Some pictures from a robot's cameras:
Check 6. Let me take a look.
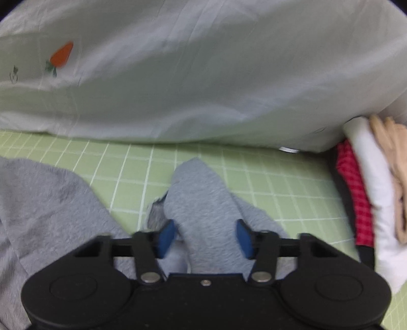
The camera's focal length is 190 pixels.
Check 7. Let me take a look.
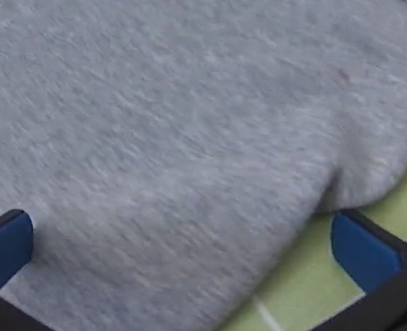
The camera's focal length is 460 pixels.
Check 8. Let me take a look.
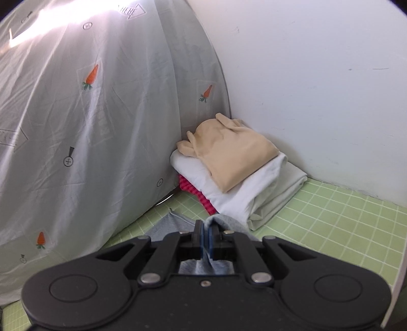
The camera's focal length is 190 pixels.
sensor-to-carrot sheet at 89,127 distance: 40 cm.
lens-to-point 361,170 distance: 33 cm.
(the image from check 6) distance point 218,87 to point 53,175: 26 cm.
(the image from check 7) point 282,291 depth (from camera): 15 cm.
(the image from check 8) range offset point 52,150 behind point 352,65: 12 cm.
